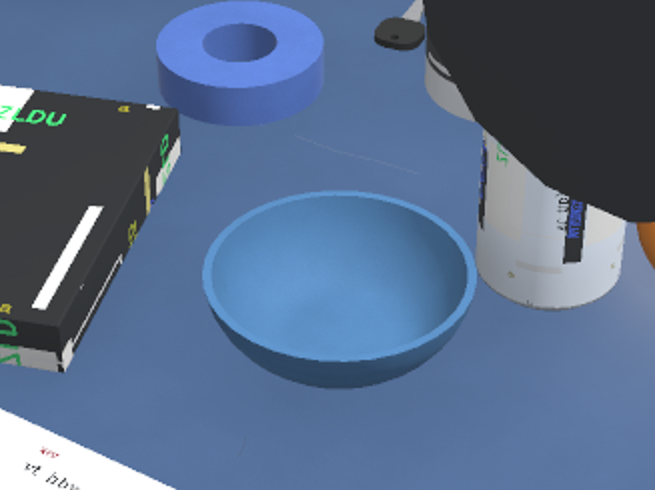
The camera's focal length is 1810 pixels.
What's the camera's distance to the surface at [53, 353]? (Unit: m)
0.624 m
What's the camera's distance to the key at [403, 29]? (Unit: m)
0.807 m
What's the camera's distance to the surface at [109, 209]? (Unit: m)
0.668 m
